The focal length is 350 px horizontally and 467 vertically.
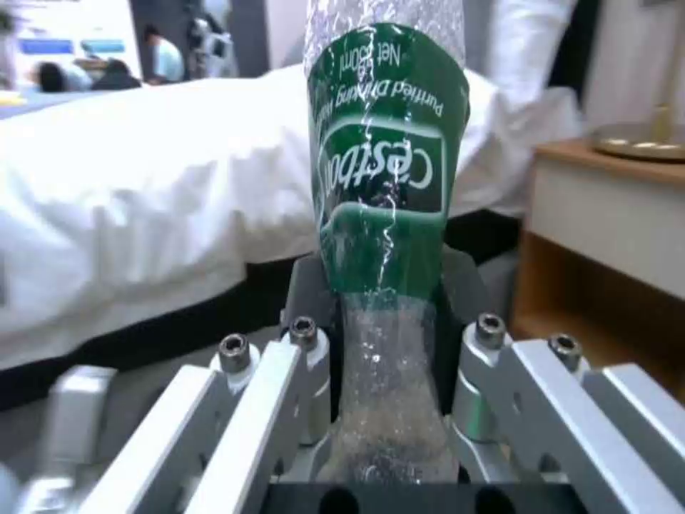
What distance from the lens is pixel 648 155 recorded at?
672 mm

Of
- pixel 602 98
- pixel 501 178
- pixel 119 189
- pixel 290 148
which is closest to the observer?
pixel 119 189

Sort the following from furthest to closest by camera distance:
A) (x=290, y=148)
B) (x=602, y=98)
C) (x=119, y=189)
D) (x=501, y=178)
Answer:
1. (x=602, y=98)
2. (x=501, y=178)
3. (x=290, y=148)
4. (x=119, y=189)

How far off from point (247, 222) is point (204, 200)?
7.9cm

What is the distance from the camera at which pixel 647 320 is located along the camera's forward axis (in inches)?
36.12

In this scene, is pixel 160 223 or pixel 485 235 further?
pixel 485 235

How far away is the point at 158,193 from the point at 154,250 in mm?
72

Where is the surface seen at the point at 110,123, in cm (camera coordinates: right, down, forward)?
(-36.9, -16.0, 54.6)

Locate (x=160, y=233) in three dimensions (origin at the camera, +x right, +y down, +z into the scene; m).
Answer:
(-0.304, -0.031, 0.573)

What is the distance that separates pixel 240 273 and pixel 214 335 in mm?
142

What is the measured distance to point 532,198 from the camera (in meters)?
0.876

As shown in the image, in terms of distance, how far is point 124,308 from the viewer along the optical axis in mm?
598

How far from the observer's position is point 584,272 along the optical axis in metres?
1.036

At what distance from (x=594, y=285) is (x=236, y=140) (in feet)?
3.475

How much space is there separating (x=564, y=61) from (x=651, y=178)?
1.586 feet

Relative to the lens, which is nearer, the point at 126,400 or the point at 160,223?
the point at 160,223

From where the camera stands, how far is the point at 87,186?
52.5 centimetres

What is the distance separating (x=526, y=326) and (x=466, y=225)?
28.7 centimetres

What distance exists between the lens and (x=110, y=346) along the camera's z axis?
0.653 meters

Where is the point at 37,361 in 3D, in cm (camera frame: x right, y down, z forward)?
(-53.9, 13.7, 60.7)

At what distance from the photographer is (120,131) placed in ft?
1.791

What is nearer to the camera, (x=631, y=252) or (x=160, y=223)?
(x=160, y=223)

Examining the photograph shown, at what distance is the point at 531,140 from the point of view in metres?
0.932
